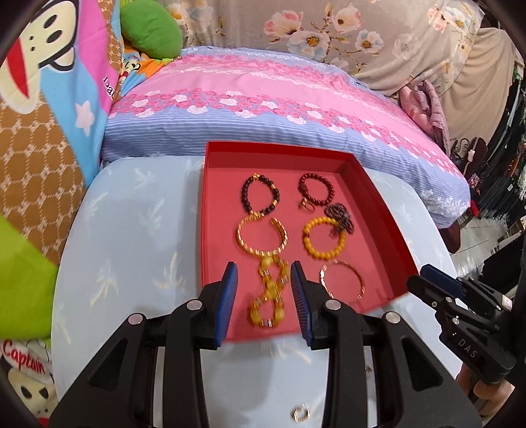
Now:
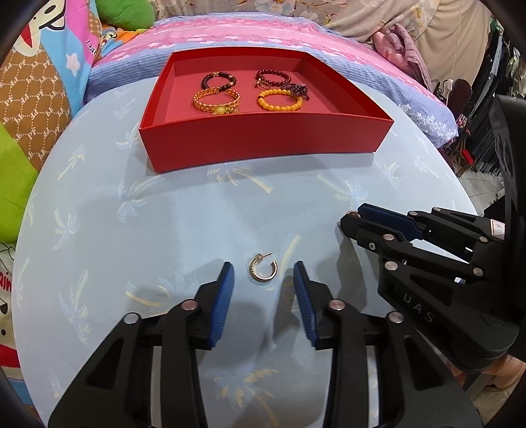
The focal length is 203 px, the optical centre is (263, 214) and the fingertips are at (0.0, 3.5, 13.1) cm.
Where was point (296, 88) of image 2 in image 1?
[341, 216]
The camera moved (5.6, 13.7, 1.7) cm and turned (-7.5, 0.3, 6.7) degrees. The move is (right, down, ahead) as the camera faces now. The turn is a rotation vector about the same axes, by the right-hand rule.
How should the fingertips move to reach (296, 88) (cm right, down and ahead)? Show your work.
In image 1: (341, 216)
Lens distortion: too large to triangulate
Depth ≈ 24.6 cm
Right of the camera ≈ 4.8 cm
Down from the camera ≈ -17.9 cm
Offset = (right, down, depth) - fingertips = (4.8, -17.9, 24.6) - (0.0, 3.5, 13.1) = (4.8, -21.4, 11.5) cm
Is that point where the fingertips would close? no
